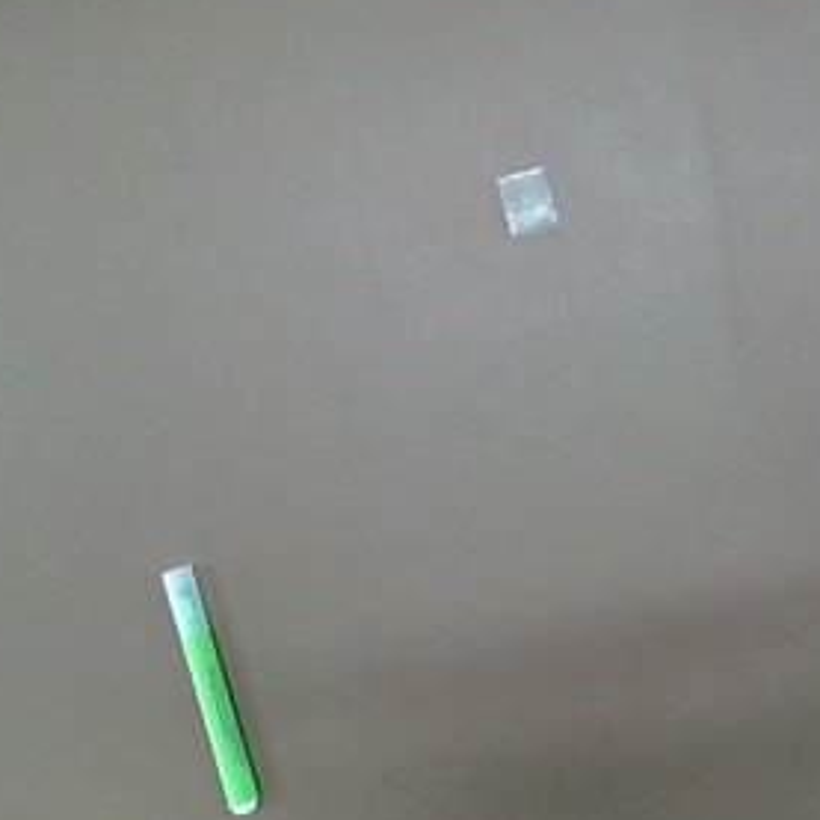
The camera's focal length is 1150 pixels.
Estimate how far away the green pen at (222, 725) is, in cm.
60.2
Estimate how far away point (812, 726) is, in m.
0.58
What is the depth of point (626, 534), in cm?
58.0
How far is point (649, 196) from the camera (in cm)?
56.9
